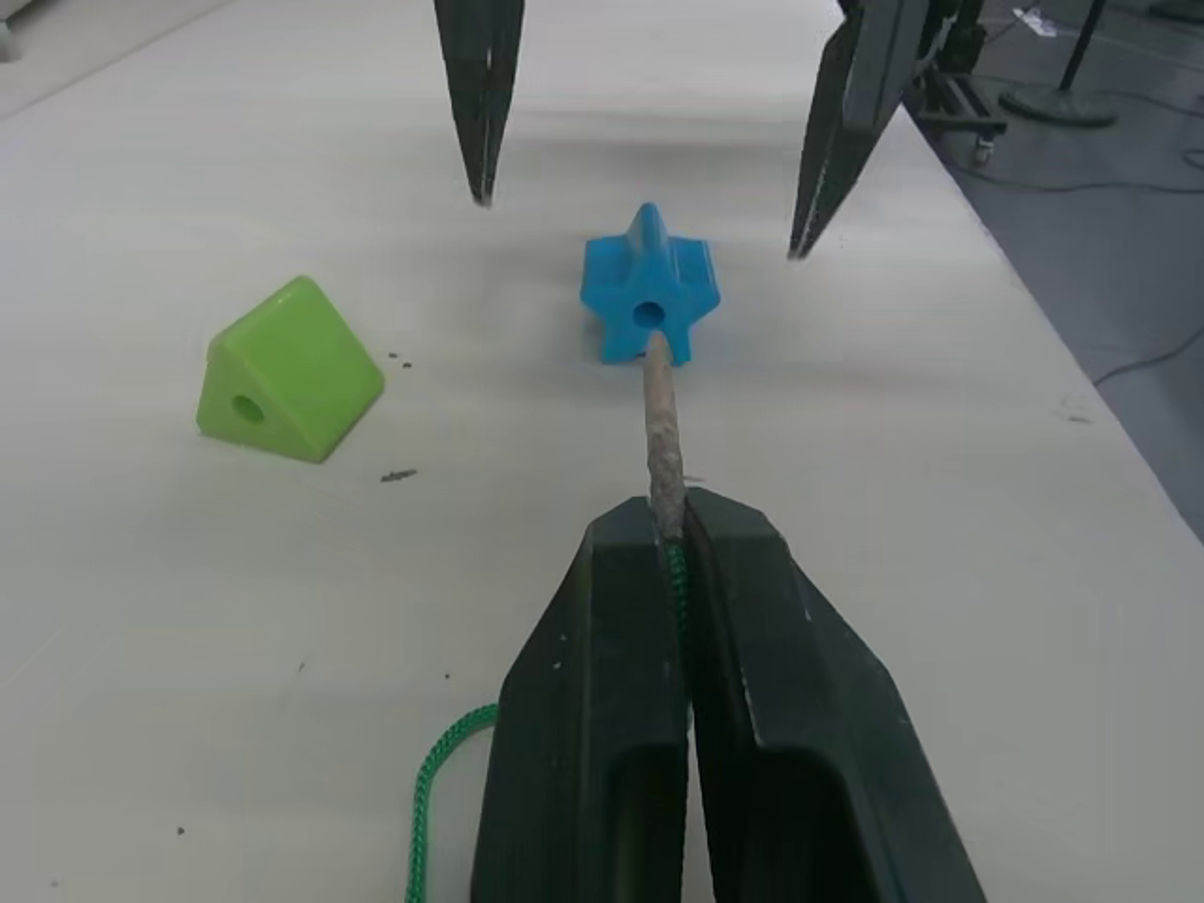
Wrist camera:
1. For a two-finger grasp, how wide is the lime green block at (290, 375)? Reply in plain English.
For the lime green block at (290, 375), the width is 3.8 cm.
